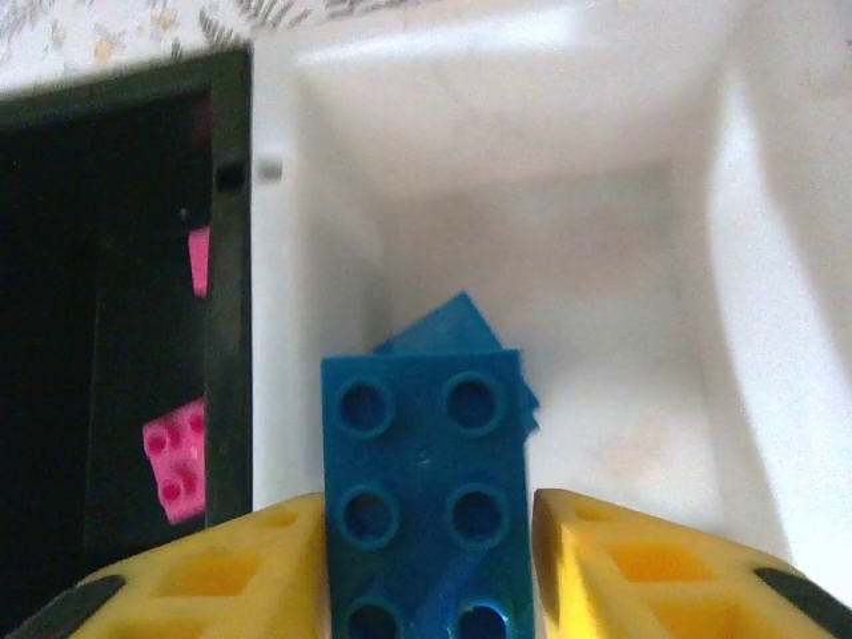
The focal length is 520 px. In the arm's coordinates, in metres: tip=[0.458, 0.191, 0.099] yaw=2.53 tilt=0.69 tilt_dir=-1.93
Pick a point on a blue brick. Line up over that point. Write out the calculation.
Blue brick: at (424, 451)
Spot straight below the gripper: (436, 517)
Error right in the picture ≈ 0.003 m
Error up in the picture ≈ 0.012 m
Picture right, in the arm's axes = (cos(yaw), sin(yaw)) = (cos(2.53), sin(2.53)) = (-0.819, 0.574)
Picture up, in the arm's axes = (-sin(yaw), cos(yaw)) = (-0.574, -0.819)
Move = error right × picture right + error up × picture up = 0.003 × (-0.819, 0.574) + 0.012 × (-0.574, -0.819) = (-0.009, -0.008) m
New position = tip + move = (0.458, 0.191) + (-0.009, -0.008) = (0.449, 0.183) m
Distance to move = √((-0.009)² + (-0.008)²) = 0.012 m
Already lined up (within 0.02 m)? 0.012 < 0.02, so yes
